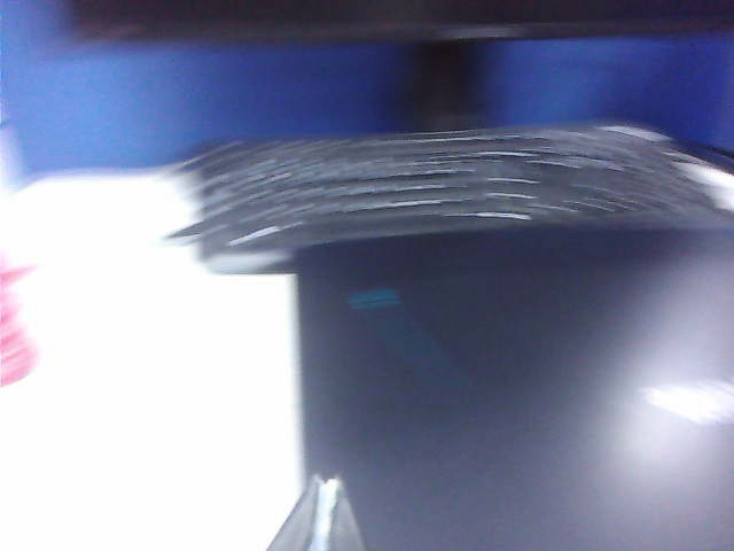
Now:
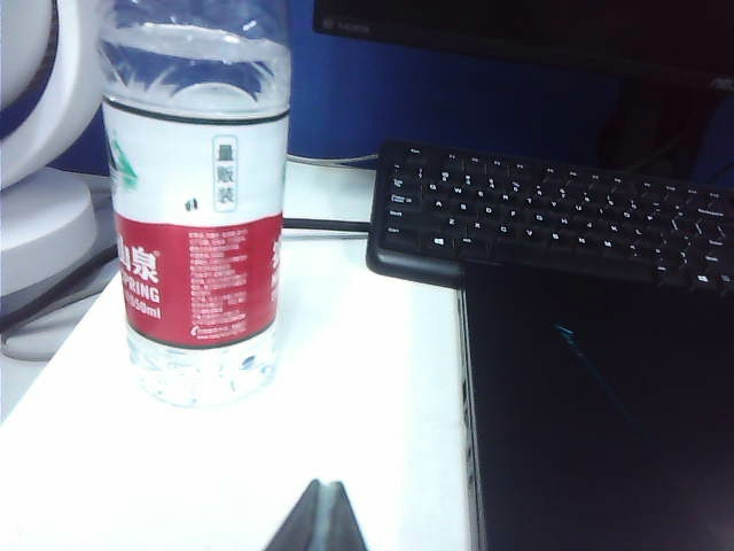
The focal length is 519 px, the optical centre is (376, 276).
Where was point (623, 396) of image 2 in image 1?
[433, 342]
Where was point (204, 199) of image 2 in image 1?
out of view
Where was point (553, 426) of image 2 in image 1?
[364, 386]
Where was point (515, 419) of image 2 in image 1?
[327, 389]
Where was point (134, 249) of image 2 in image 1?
out of view
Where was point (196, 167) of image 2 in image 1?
out of view
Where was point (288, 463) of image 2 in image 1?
[99, 494]
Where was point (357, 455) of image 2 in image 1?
[177, 466]
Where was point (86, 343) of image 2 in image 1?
out of view
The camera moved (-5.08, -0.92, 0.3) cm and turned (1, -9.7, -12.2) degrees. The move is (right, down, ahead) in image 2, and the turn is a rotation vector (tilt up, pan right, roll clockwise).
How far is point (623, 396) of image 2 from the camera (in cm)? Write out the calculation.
Match in image 1: (433, 342)
Lens distortion: small
With the camera's turn undone = (433, 342) rotated by (-1, 9.7, 12.2) degrees = (507, 374)
Shift in x = 507 − 623 = -116 px
Pixels from centre = 507 − 376 = 131 px
Depth = (focal length × move right − pixels from centre × move ahead) / shift = (519 × (-5.08) − 131 × 0.3) / (-116) = (-2636.52 − 39.3) / (-116) = -2675.82 / (-116) = 23.1 cm
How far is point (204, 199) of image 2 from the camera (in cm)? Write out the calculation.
Match in image 1: out of view, so can't triangulate
Depth ≈ 17.7 cm
